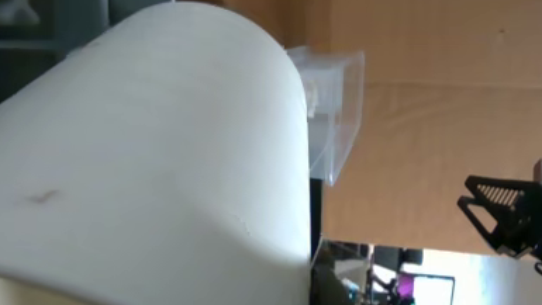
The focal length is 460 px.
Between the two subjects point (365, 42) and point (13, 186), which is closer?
point (13, 186)

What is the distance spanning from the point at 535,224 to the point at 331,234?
2.336 ft

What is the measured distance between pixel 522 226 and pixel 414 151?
1.839 feet

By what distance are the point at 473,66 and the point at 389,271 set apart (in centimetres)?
237.6

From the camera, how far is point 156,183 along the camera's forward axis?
7.3cm

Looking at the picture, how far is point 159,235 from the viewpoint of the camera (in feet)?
0.22

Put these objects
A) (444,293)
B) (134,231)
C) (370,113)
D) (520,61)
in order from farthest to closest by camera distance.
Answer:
(444,293)
(370,113)
(520,61)
(134,231)

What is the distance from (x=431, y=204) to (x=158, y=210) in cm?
111.1

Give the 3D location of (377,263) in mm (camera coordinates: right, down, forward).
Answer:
(726, 749, 3106)

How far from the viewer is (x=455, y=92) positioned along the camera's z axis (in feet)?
3.28

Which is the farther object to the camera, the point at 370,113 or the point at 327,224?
the point at 327,224

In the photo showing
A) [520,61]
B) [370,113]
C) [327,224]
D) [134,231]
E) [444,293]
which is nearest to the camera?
[134,231]

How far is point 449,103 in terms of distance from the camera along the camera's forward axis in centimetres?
101.1

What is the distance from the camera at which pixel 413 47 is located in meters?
1.00

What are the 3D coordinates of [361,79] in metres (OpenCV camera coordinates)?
(0.151, -0.122, 0.755)

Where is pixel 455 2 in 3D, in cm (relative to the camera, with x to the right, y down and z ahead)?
(39.3, -32.1, 94.3)

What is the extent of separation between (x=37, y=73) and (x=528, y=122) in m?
1.03

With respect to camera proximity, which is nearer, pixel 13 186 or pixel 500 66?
pixel 13 186

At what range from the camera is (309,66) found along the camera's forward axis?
0.50 meters

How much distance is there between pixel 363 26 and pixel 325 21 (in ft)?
0.34

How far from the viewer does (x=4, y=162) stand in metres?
0.07

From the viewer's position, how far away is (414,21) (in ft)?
3.22

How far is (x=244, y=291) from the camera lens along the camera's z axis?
69mm
